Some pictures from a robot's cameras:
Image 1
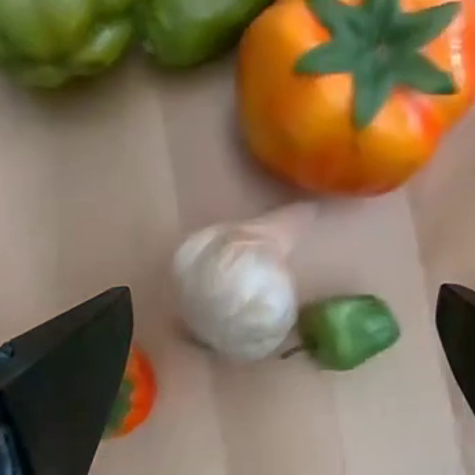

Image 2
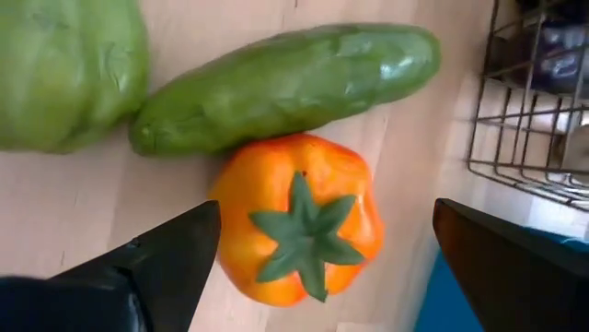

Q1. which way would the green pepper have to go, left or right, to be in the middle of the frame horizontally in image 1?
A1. right

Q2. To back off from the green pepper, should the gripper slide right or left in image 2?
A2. right

